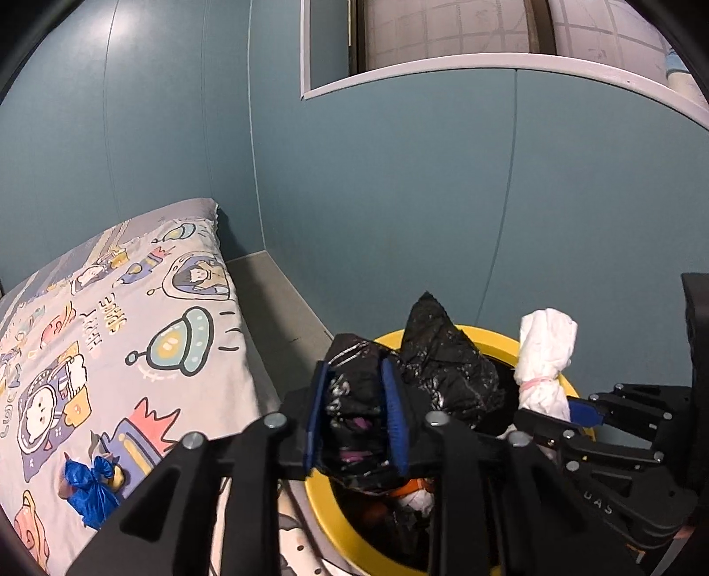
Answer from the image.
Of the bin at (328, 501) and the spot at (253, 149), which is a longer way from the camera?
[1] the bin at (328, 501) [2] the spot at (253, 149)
2
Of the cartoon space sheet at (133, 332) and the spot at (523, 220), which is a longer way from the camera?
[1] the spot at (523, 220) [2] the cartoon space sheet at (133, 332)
2
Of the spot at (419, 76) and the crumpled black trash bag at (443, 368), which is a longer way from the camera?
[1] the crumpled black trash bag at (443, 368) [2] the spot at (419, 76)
2
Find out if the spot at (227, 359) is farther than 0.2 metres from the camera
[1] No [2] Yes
2
